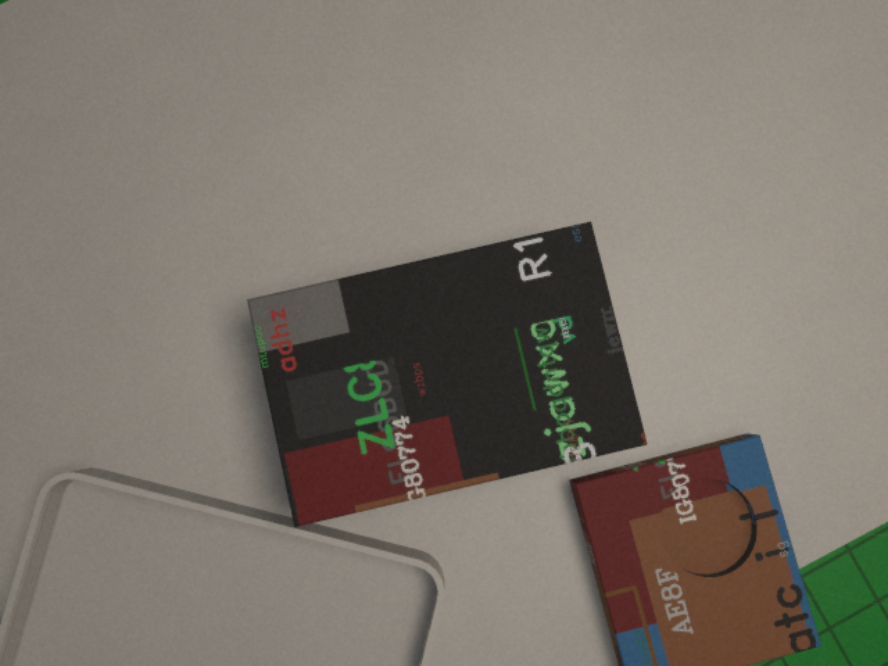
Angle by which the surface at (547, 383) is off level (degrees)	0
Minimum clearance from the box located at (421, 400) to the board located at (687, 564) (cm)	1.1
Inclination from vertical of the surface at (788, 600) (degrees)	90
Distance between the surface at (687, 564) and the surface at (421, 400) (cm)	11.8
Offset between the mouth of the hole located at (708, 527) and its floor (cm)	0.5
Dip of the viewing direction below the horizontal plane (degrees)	85
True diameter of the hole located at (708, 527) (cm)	3.5
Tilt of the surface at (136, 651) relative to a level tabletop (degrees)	0
